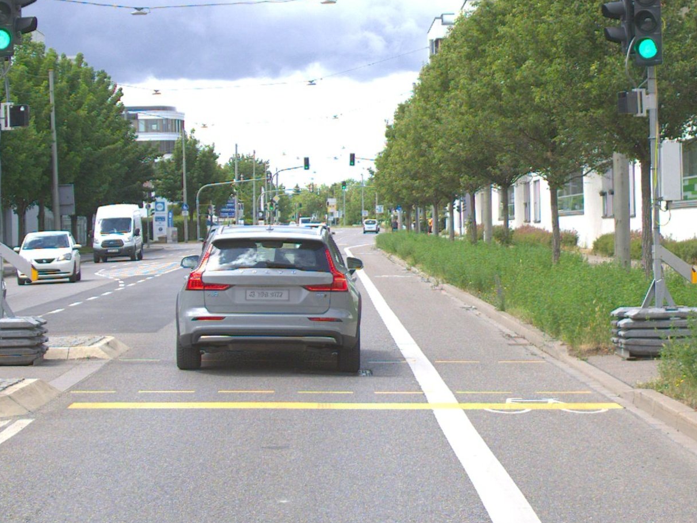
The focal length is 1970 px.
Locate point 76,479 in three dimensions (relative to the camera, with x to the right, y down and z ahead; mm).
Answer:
(-1630, 1299, 11826)

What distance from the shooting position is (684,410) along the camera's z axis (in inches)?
588

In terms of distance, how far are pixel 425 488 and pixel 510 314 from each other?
19.4 m

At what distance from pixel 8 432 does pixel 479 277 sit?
2583 cm

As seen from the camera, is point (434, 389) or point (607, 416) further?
point (434, 389)

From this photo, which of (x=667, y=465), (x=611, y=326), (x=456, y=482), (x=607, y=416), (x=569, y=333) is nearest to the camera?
(x=456, y=482)

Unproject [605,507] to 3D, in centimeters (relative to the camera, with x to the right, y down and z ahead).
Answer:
(141, 134, 1086)

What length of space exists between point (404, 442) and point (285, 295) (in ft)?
16.8

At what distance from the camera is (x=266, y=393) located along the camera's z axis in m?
17.7

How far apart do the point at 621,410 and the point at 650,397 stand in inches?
13.7

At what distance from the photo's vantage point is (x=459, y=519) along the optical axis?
404 inches

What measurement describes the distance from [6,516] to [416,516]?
7.06 ft

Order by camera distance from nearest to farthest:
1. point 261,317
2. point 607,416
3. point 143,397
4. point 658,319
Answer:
point 607,416
point 143,397
point 261,317
point 658,319

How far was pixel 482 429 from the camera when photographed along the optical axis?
1469 cm

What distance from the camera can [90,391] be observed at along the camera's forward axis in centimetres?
1772

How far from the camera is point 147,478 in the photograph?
1180 cm

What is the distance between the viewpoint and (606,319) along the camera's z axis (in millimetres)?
21937

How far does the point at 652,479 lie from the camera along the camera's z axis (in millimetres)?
11955

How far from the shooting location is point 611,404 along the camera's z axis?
1670 cm

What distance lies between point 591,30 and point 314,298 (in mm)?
9391

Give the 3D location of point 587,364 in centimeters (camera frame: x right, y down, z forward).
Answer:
(253, 109, 2092)

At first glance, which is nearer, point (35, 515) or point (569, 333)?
point (35, 515)

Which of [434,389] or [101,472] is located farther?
[434,389]
